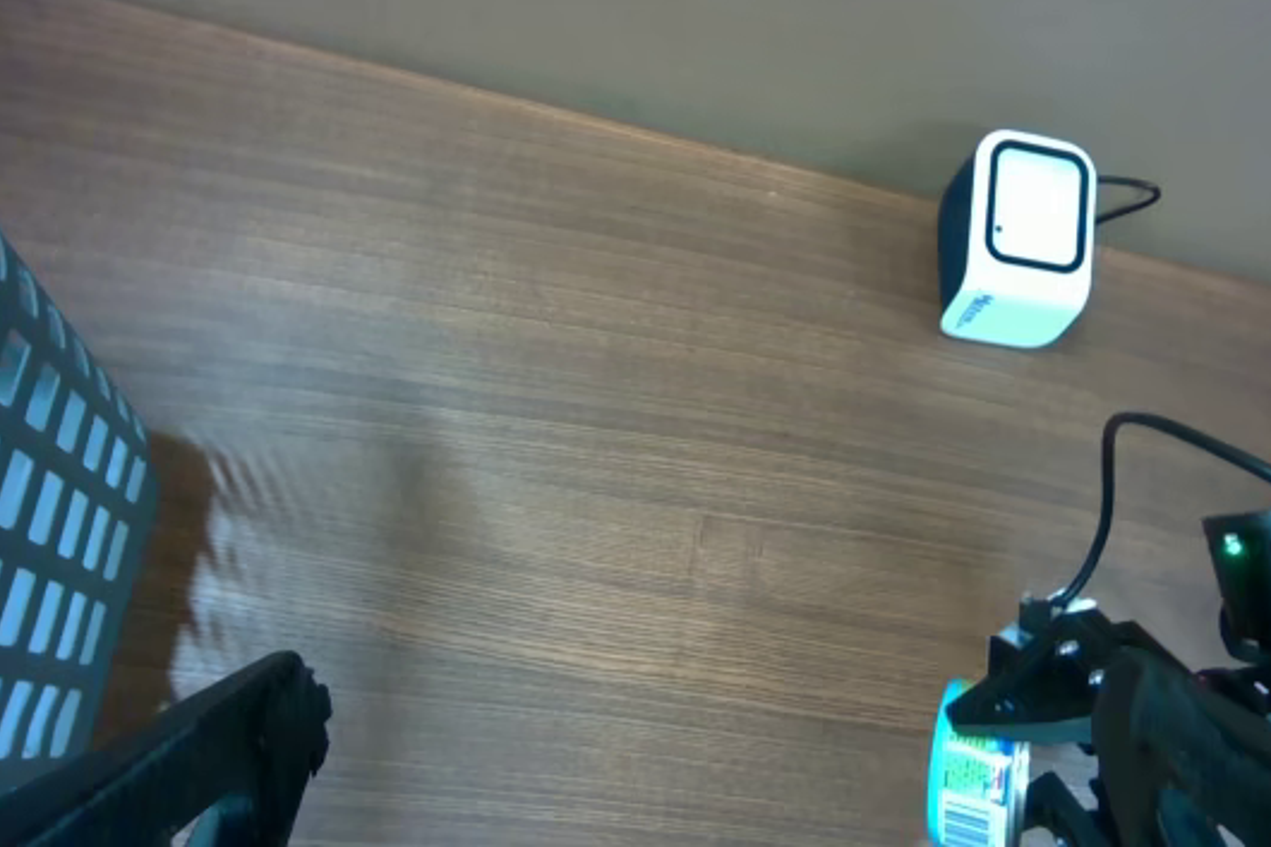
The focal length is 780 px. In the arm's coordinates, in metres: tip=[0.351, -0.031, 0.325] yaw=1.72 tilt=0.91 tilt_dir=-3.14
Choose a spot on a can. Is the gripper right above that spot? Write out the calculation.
Can: pixel (972, 764)
Where the gripper would land: (582, 757)
Error right in the picture ≈ 0.156 m
Error up in the picture ≈ -0.004 m
Picture right, in the arm's axes = (cos(yaw), sin(yaw)) = (cos(1.72), sin(1.72)) = (-0.149, 0.989)
Picture up, in the arm's axes = (-sin(yaw), cos(yaw)) = (-0.989, -0.149)
Move = error right × picture right + error up × picture up = 0.156 × (-0.149, 0.989) + (-0.004) × (-0.989, -0.149) = (-0.019, 0.155) m
Target = tip + move = (0.351, -0.031) + (-0.019, 0.155) = (0.332, 0.124) m
Distance to move = √((-0.019)² + 0.155²) = 0.156 m
Lined up (within 0.02 m)? 0.156 ≥ 0.02, so no
